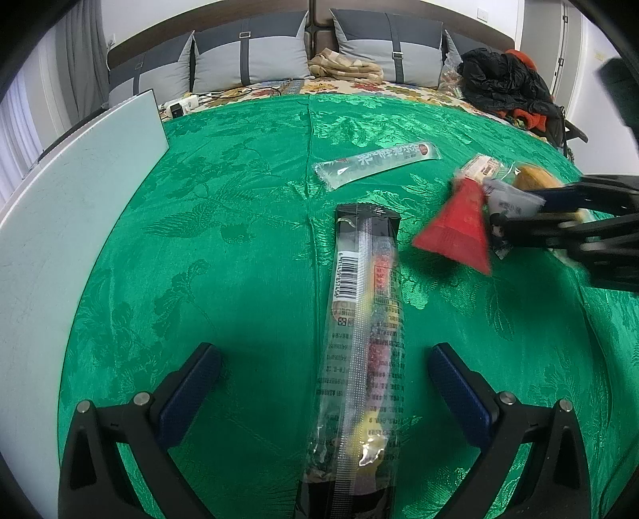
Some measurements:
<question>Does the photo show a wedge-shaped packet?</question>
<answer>yes</answer>
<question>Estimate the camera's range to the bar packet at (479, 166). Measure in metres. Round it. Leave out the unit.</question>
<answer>0.20</answer>
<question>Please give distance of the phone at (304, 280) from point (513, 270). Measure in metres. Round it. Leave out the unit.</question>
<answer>phone not found</answer>
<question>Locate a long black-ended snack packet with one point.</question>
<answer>(362, 343)</answer>
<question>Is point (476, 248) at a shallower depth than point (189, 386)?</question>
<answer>no</answer>
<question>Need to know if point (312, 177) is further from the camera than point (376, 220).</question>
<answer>yes</answer>
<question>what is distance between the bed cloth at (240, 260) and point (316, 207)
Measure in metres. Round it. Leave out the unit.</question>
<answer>0.07</answer>
